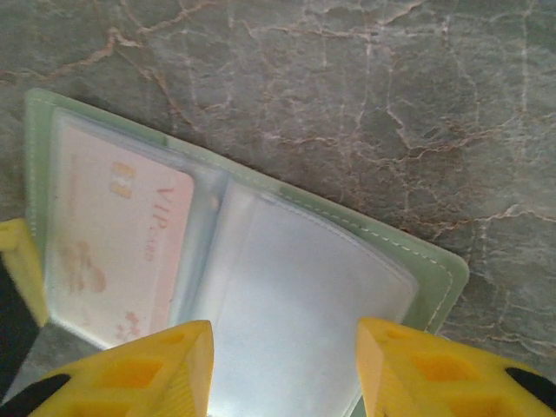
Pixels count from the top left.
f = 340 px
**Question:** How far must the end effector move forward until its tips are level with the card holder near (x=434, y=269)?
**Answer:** 1.2 cm

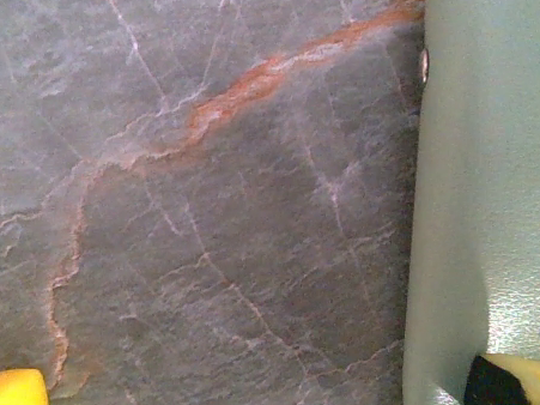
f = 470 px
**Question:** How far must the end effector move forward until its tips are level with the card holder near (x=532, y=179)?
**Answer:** 0.7 cm

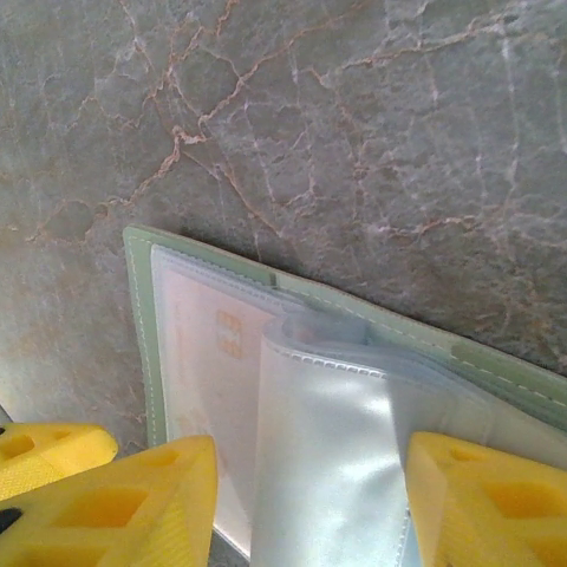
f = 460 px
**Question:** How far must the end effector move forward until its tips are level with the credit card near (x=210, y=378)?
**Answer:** 3.4 cm

